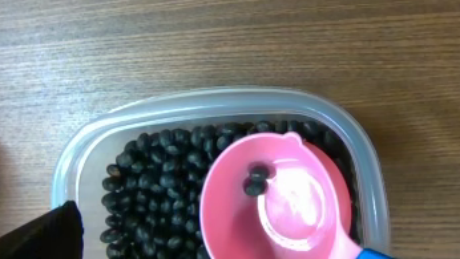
> Say the move that gets the fingers lined up with the scoop seen at (279, 245).
Left 7 mm / down 95 mm.
> Relative to my fingertips, how far to the side is the bowl seen at (250, 104)?
Left 19 mm.
> Given the gripper's current pointing direction, how far ahead of the fingertips is the bowl seen at (250, 104)?
101 mm.
> The scoop seen at (279, 245) — how far ahead of the fingertips along the approach axis?
86 mm.
